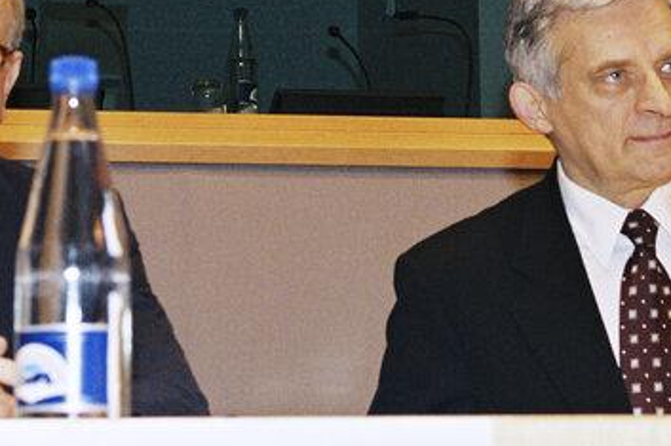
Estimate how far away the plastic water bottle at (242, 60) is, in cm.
419.1
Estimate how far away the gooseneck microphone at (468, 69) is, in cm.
402.0
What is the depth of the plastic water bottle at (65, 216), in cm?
98.1
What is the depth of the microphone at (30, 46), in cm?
416.4
